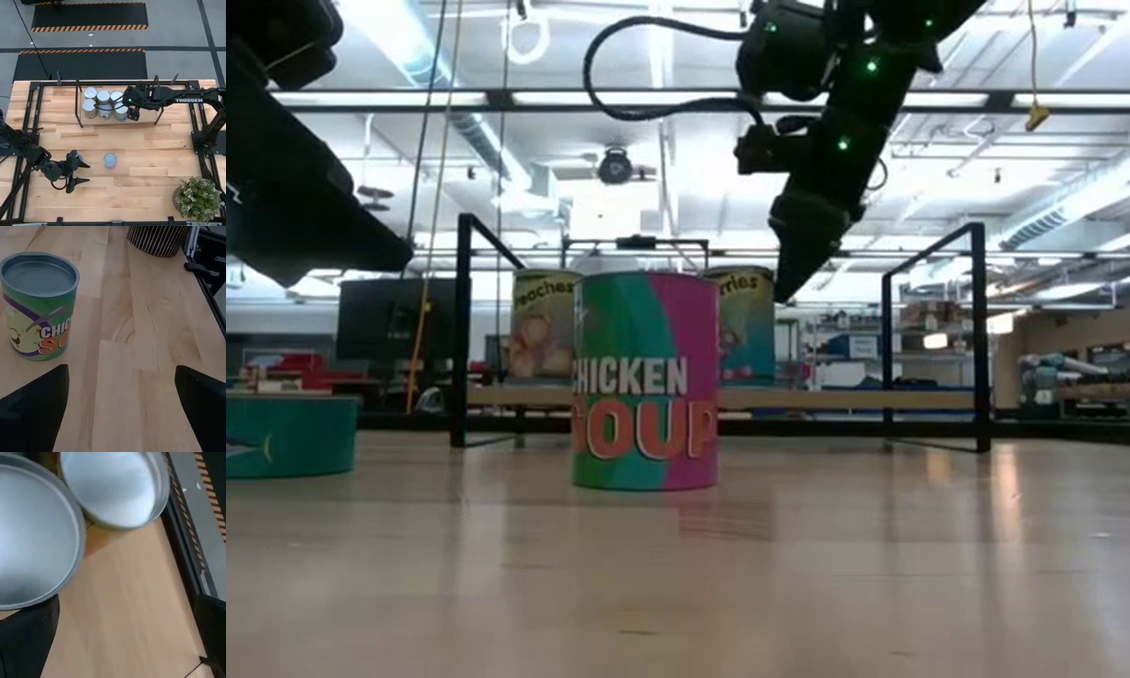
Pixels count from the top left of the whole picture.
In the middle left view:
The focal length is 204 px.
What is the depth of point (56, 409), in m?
0.09
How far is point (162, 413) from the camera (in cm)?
20.8
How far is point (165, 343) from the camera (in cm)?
27.7
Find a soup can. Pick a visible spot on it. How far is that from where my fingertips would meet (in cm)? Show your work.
Where the fingertips would meet: pixel (126, 376), depth ≈ 11.0 cm
Soup can: pixel (39, 305), depth ≈ 15.7 cm
Ahead = object depth - fingertip depth = 15.7 - 11.0 = 4.7 cm
Right of the fingertips ≈ -6.3 cm
Down from the fingertips ≈ -4.7 cm
Straight-line distance = √(ahead² + right² + down²) = √(4.7² + (-6.3)² + (-4.7)²) = 9.2 cm
